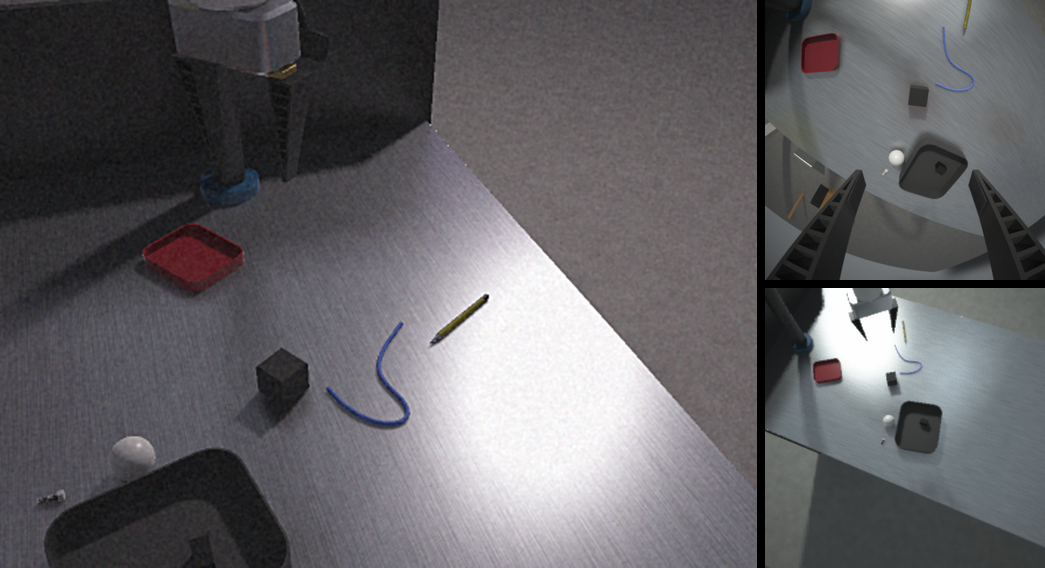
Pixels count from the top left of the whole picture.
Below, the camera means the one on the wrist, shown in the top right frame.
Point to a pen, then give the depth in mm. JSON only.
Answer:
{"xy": [967, 16], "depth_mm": 238}

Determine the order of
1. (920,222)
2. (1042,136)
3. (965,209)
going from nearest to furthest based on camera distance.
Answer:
(1042,136) < (965,209) < (920,222)

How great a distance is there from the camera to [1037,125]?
0.358 metres

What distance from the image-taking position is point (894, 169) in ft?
1.486

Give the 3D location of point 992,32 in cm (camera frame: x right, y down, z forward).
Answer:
(20.5, -26.3, 25.4)

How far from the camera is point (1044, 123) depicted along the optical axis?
0.352 metres

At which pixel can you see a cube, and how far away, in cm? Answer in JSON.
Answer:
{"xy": [918, 96], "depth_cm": 30.8}

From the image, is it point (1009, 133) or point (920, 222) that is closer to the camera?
point (1009, 133)

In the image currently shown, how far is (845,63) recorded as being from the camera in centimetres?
31.4

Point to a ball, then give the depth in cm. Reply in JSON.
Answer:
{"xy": [896, 157], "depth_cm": 38.5}

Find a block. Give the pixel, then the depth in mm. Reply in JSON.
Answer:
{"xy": [940, 167], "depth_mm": 411}

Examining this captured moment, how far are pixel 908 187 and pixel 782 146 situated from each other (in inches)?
79.75

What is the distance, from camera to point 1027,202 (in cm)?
54.9

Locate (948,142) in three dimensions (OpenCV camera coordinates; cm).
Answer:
(12.1, 0.7, 40.2)

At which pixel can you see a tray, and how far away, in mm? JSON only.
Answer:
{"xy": [926, 171], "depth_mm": 449}

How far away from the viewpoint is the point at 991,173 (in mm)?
451

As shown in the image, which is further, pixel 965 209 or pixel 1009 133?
pixel 965 209

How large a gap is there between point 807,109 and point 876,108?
213 mm

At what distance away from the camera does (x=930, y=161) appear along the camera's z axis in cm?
43.0

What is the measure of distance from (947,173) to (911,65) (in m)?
0.329

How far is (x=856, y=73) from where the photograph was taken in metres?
0.325

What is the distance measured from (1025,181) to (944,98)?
0.514 m
